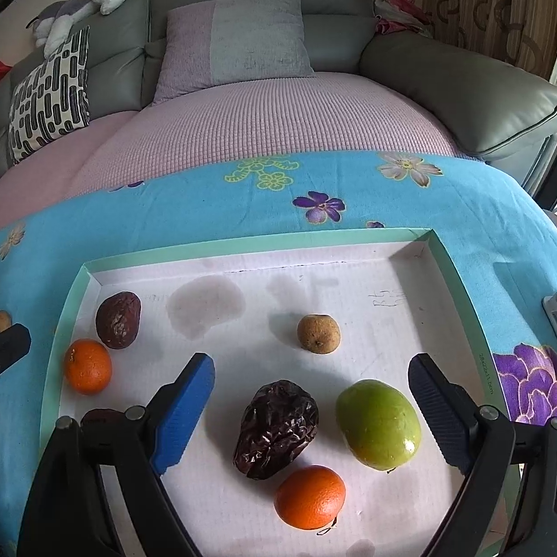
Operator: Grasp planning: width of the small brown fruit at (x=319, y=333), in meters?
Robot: About 0.025 meters across.
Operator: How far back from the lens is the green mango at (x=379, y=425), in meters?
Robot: Looks like 0.109 meters.
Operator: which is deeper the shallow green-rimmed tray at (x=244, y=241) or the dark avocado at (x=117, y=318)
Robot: The shallow green-rimmed tray is further away.
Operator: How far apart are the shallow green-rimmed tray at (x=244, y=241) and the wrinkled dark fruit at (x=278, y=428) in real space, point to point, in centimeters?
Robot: Estimated: 12.4 centimeters.
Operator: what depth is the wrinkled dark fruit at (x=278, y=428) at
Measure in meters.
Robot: Maybe 0.113 meters.
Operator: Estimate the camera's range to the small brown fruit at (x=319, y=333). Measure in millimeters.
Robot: Depth: 154 millimeters.
